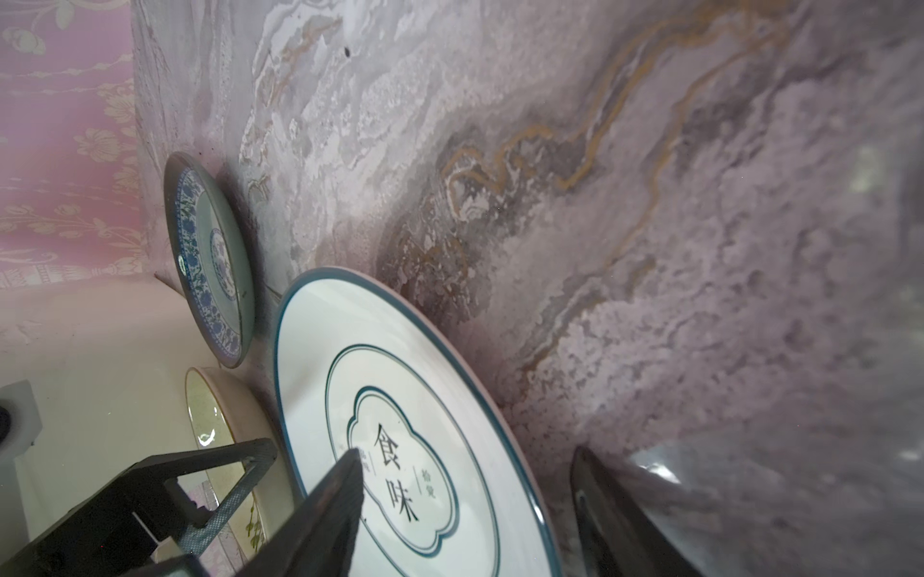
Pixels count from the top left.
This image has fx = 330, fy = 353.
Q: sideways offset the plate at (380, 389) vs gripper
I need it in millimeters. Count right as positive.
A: -36
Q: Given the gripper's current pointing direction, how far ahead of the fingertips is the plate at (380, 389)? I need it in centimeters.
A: 4.9
